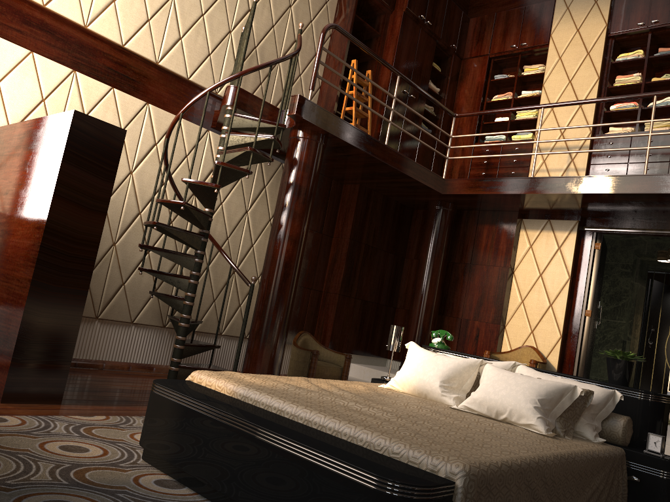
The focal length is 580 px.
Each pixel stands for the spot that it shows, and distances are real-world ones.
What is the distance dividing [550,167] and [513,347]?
1.93 meters

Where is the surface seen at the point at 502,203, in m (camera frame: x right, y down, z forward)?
(1.72, -0.49, 5.96)

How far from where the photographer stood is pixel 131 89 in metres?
4.68

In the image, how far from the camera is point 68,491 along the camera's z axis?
1.91 metres

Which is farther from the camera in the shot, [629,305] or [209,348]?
[629,305]

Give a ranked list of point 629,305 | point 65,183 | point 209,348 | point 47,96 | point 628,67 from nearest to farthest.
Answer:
point 65,183 → point 47,96 → point 209,348 → point 628,67 → point 629,305

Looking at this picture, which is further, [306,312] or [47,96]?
[306,312]

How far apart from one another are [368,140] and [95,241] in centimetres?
268

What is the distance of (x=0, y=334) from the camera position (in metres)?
3.09

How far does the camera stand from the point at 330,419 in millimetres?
2097

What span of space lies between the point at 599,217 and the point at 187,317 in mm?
4077

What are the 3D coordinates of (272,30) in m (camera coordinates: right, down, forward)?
(-0.60, -2.13, 5.59)

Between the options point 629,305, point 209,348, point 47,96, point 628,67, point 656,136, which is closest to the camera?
point 47,96

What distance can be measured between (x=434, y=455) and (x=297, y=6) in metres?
5.10

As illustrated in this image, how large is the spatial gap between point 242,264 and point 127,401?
2154mm

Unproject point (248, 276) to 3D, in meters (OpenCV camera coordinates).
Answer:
(-0.83, 0.25, 5.57)

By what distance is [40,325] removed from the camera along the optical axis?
3.02 m

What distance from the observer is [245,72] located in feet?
13.9

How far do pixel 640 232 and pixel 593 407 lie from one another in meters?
3.13

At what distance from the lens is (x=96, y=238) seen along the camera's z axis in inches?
126

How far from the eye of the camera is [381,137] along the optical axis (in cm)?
621

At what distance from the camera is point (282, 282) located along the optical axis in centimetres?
465
